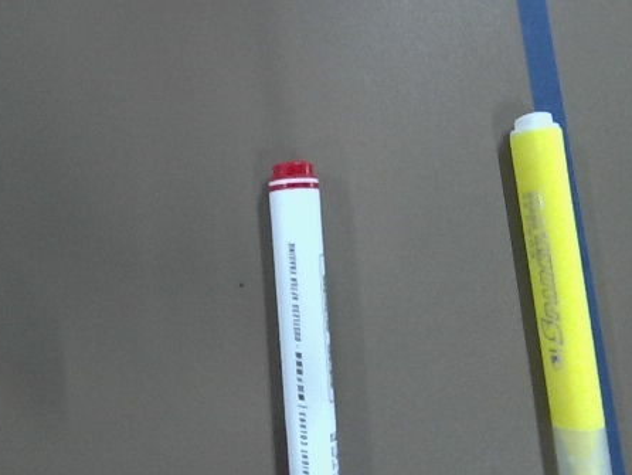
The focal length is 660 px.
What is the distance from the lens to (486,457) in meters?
0.213

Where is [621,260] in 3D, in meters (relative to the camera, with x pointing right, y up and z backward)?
(0.098, -0.007, -0.220)

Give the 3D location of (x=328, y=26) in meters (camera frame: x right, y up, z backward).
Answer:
(0.004, 0.069, -0.214)

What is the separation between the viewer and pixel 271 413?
8.16 inches

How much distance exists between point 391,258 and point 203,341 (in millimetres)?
65

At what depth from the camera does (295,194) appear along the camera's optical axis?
197 millimetres

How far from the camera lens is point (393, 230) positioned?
0.214m

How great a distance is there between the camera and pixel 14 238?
0.201m

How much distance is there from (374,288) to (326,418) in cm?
4.3

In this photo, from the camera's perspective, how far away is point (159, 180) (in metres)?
0.206

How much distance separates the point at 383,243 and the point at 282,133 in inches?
1.88

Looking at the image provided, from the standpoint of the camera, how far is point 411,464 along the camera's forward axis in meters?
0.211

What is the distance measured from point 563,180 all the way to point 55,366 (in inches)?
6.54

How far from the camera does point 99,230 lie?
0.204 m

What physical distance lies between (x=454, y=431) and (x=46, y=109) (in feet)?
0.539

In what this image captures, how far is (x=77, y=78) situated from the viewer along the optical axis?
20.4 cm

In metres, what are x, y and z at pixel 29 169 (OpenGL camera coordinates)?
(-0.091, 0.021, -0.202)

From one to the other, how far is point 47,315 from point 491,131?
0.503ft
